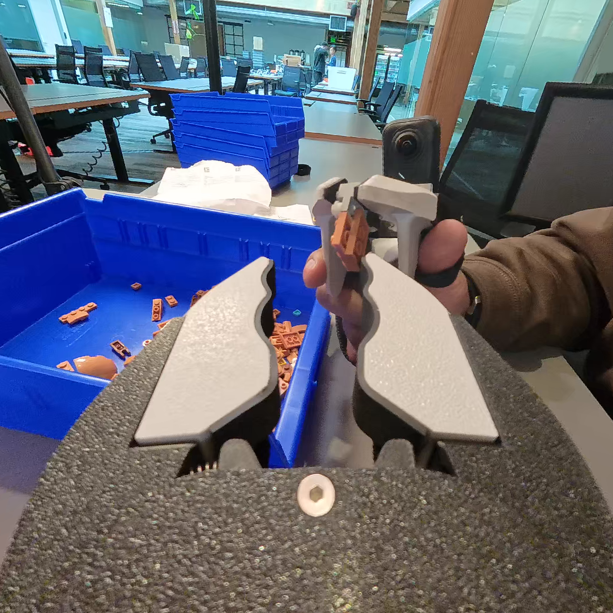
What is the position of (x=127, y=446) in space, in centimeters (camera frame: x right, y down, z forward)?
(-3.4, 2.7, 6.4)

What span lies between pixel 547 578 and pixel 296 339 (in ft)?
0.906

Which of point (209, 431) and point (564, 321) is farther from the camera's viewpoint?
point (564, 321)

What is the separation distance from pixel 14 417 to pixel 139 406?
0.722 feet

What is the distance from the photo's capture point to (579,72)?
6.808 feet

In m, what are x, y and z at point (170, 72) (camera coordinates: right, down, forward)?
(-1.991, -3.463, 4.414)

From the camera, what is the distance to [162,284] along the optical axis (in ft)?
1.239

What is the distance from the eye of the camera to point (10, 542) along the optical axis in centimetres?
19.2

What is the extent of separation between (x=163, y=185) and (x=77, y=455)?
640 millimetres

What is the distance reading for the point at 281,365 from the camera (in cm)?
29.0

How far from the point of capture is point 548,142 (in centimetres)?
66.6

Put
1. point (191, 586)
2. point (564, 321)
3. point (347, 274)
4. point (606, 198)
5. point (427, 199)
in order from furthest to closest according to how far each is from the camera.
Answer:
point (606, 198)
point (564, 321)
point (347, 274)
point (427, 199)
point (191, 586)

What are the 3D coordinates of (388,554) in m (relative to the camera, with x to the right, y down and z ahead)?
(0.012, 0.034, 0.046)

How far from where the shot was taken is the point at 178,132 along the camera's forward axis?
819 mm

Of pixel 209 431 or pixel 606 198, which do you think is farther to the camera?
pixel 606 198

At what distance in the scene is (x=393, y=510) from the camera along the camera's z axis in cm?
5.0

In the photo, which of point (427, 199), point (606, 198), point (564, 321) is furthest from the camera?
point (606, 198)

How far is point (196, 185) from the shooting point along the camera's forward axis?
1.939 feet

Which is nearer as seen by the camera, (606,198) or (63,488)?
(63,488)

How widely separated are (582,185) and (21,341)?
3.368 ft

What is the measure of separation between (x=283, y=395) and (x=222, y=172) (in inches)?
20.30

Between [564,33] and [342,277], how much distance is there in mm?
3688

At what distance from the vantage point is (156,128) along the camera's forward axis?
4553 millimetres
